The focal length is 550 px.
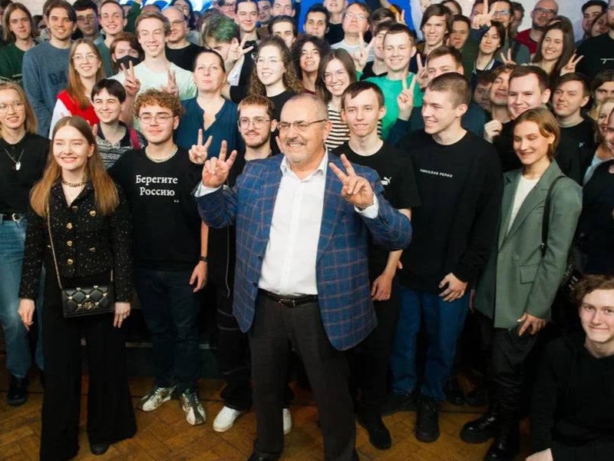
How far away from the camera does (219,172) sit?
2.09 metres

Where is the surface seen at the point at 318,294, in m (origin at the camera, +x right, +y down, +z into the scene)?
(0.05, 0.26, 2.22)

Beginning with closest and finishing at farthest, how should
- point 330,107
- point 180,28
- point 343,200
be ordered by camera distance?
point 343,200
point 330,107
point 180,28

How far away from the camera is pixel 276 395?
2.49 metres

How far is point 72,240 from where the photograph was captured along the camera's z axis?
239 centimetres

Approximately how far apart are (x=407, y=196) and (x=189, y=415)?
1667 millimetres

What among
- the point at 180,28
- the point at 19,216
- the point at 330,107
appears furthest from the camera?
the point at 180,28

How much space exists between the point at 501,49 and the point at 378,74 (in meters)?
1.51

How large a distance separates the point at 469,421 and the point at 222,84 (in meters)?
2.36

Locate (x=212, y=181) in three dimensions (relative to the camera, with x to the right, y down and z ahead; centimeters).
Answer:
(-37, -19, 210)

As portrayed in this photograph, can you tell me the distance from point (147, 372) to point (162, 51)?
6.78 feet

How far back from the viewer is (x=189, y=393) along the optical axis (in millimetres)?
3048

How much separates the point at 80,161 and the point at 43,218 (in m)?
0.30

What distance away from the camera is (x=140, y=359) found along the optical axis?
341 cm

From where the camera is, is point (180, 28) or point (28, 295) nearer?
point (28, 295)

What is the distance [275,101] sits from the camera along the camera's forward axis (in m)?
3.30

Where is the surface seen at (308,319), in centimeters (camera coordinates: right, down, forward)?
(0, 37, 229)

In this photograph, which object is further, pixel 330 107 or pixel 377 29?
pixel 377 29

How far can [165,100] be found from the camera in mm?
2596

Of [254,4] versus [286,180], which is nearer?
[286,180]

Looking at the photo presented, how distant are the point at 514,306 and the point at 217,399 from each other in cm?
172

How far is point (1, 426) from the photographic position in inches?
114

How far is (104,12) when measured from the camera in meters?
4.14
